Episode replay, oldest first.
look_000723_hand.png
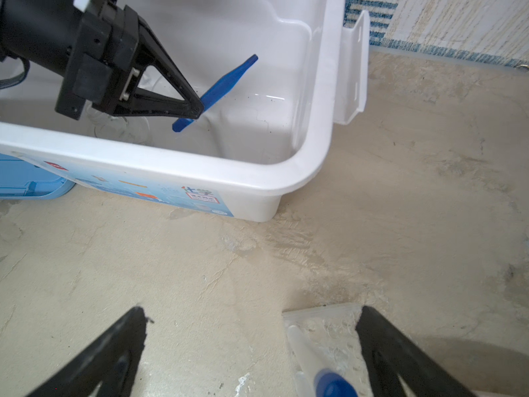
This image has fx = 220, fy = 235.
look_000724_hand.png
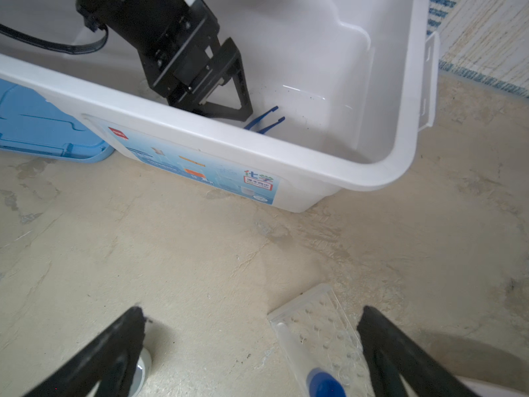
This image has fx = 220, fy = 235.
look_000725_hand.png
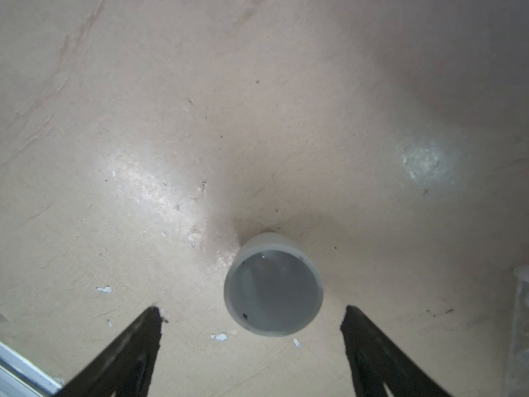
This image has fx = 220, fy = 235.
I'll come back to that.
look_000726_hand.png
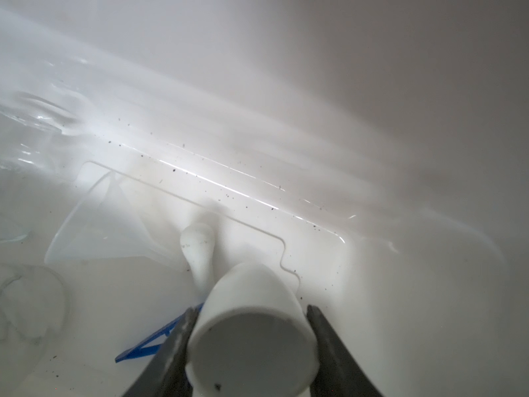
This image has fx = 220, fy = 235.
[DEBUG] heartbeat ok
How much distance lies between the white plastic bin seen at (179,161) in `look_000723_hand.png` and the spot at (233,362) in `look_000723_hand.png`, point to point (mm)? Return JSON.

{"answer_mm": 215}

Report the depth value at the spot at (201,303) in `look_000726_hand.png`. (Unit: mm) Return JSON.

{"answer_mm": 174}

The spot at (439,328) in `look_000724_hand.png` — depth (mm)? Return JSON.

{"answer_mm": 275}

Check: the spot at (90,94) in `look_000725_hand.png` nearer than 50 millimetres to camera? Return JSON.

{"answer": false}

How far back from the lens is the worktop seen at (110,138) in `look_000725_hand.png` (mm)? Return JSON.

{"answer_mm": 122}

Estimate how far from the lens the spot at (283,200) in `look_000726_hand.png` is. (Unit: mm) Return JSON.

{"answer_mm": 183}

